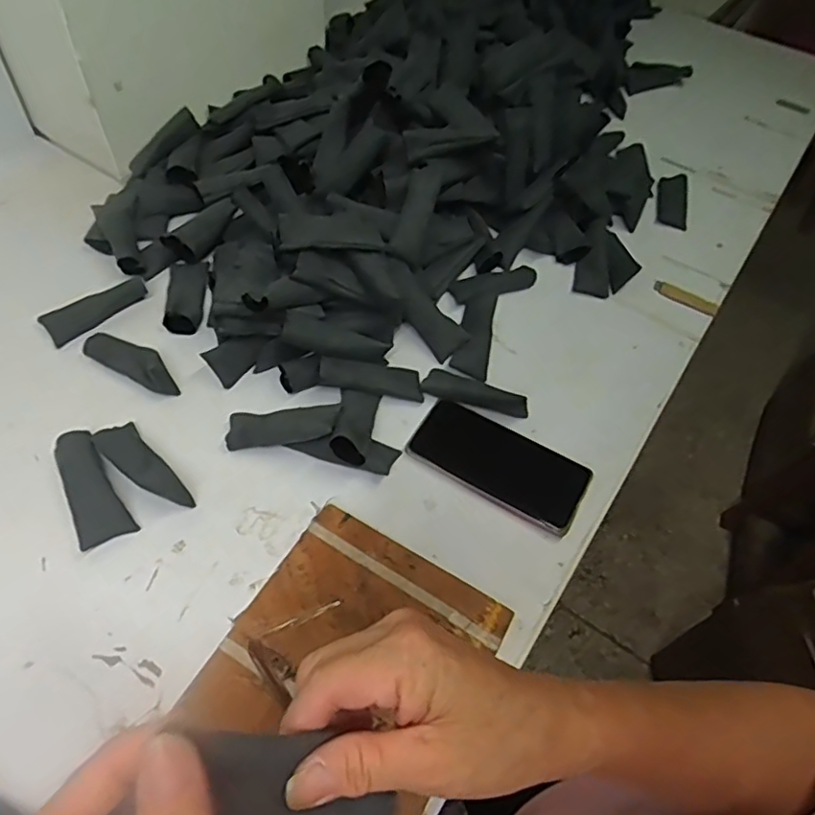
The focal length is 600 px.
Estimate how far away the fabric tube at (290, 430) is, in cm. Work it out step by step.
Edges: (228, 432), (335, 423)
Physical size across the view ≈ 9.6 cm
Size in pixels = sqrt((335 - 228)^2 + (432 - 423)^2) = 107 px
Depth = focal length * physical size / size in pixels = 600 * 9.6 / 107 = 53.8 cm
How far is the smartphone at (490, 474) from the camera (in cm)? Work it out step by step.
Edges: (421, 423), (579, 505)
Physical size across the view ≈ 16.2 cm
Size in pixels = sqrt((579 - 421)^2 + (505 - 423)^2) = 178 px
Depth = focal length * physical size / size in pixels = 600 * 16.2 / 178 = 54.6 cm
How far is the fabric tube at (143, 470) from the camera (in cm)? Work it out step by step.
Edges: (116, 426), (183, 506)
Physical size across the view ≈ 8.9 cm
Size in pixels = sqrt((183 - 116)^2 + (506 - 426)^2) = 104 px
Depth = focal length * physical size / size in pixels = 600 * 8.9 / 104 = 51.3 cm
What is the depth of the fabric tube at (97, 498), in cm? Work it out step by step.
Edges: (68, 432), (110, 540)
Physical size across the view ≈ 9.7 cm
Size in pixels = sqrt((110 - 68)^2 + (540 - 432)^2) = 116 px
Depth = focal length * physical size / size in pixels = 600 * 9.7 / 116 = 50.2 cm
